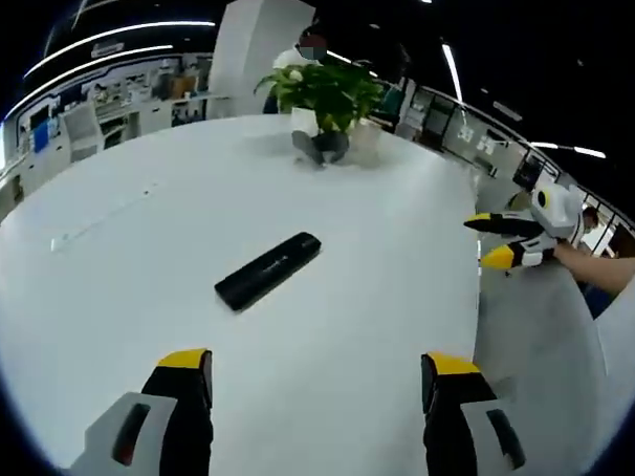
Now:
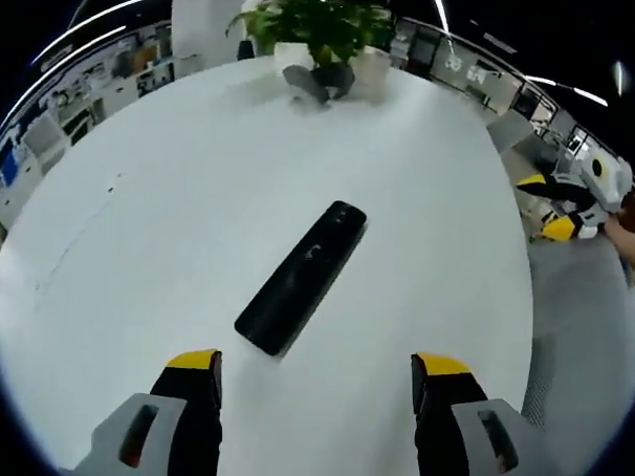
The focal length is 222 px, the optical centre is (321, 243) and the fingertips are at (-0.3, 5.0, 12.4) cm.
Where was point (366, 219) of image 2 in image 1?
[321, 246]
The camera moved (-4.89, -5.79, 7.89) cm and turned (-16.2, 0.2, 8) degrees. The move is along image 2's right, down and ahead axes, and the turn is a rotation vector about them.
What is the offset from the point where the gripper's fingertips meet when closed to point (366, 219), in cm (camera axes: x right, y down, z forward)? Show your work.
Match in image 1: (321, 246)
Lens distortion: small
Corrected for the turn = (321, 246) rotated by (16.2, -0.2, -8) degrees = (316, 182)
Disparity in x = 316 - 366 = -50 px
Pixels from centre = 316 - 321 = -5 px
Depth = (focal length × move right - pixels from centre × move ahead) / disparity = (222 × (-4.89) - (-5) × 7.89) / (-50) = (-1085.58 - (-39.45)) / (-50) = -1046.13 / (-50) = 20.9 cm
Right of the camera = (x - centre x) × depth / focal length = (366 - 321) × 20.9 / 222 = 4.2 cm
Down from the camera = (y - centre y) × depth / focal length = (219 - 243) × 20.9 / 222 = -2.3 cm
Offset = (right, down, depth) - fingertips = (4.2, -2.3, 20.9) - (-0.3, 5.0, 12.4) = (4.5, -7.3, 8.5) cm
If I closed now, would that point be between the fingertips? no
